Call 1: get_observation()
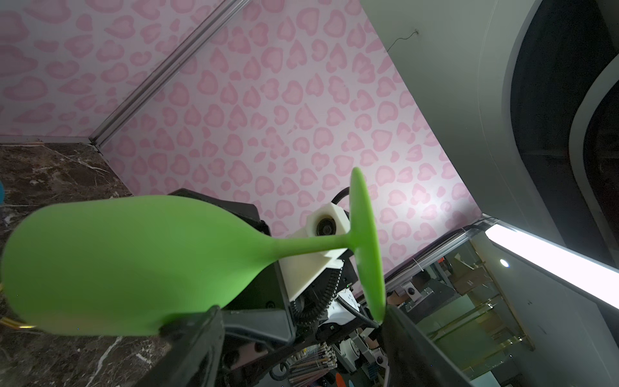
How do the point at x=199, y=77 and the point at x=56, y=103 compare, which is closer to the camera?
the point at x=56, y=103
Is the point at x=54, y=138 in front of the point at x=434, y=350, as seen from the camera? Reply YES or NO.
NO
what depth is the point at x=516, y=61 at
around 161.2 cm
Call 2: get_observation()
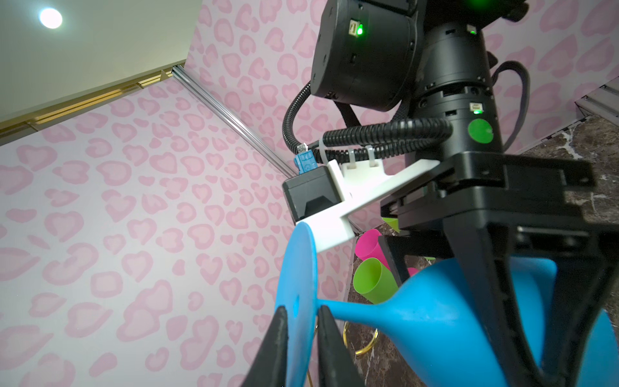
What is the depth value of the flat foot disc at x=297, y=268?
around 11.3 cm
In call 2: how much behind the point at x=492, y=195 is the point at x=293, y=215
around 4.4 cm
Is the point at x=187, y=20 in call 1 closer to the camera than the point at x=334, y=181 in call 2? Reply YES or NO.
NO
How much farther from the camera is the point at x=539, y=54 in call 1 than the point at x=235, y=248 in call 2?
93.1 cm
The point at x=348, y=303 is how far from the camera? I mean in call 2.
around 11.0 cm
